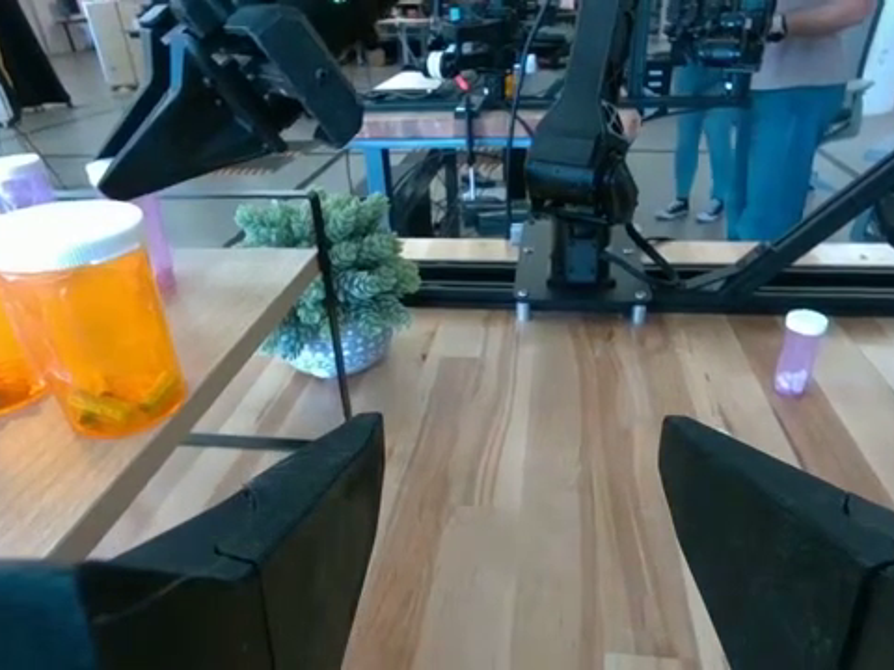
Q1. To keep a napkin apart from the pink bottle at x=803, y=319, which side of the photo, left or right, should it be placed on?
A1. left

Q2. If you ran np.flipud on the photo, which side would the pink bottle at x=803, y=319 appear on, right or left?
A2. right

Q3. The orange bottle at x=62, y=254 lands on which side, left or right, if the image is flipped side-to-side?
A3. right

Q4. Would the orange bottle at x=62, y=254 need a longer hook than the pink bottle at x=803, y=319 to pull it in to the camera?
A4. no

